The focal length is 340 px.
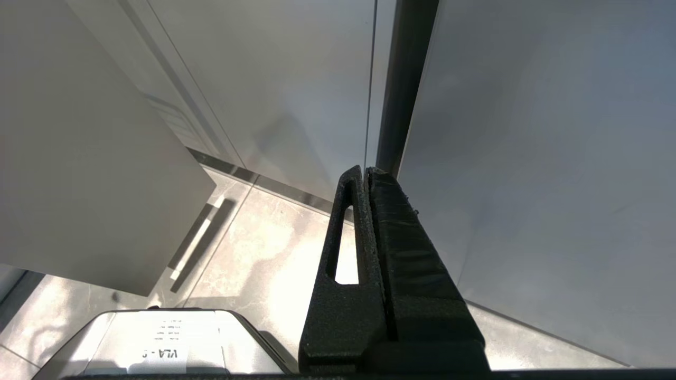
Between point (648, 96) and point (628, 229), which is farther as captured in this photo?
point (628, 229)

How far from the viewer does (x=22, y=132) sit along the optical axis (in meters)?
0.419

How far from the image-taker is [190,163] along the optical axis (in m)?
0.738

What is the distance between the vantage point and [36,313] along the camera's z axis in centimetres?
85.8

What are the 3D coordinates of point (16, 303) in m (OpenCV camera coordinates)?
(-0.815, 0.294, 0.855)

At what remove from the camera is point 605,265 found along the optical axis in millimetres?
385

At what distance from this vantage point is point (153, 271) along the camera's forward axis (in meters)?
0.778

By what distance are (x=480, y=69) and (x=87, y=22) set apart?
24.96 inches

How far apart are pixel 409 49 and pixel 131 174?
0.516 metres

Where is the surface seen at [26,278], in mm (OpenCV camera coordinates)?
(-796, 233, 862)

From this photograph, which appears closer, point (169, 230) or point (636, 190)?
point (636, 190)

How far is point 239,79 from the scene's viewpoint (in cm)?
52.6

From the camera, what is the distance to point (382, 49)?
36.7 cm

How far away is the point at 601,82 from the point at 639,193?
124 millimetres

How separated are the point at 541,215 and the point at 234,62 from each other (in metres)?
0.438

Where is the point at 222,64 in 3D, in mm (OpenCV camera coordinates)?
(-174, -183, 507)

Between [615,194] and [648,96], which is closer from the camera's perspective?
[648,96]

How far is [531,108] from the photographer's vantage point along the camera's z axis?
0.247m

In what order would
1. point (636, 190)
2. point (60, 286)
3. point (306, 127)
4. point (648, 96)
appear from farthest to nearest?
1. point (60, 286)
2. point (306, 127)
3. point (636, 190)
4. point (648, 96)

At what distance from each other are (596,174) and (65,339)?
111.4cm

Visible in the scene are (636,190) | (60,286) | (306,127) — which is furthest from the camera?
(60,286)

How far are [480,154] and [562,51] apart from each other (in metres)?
0.119

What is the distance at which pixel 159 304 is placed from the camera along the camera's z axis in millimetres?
854
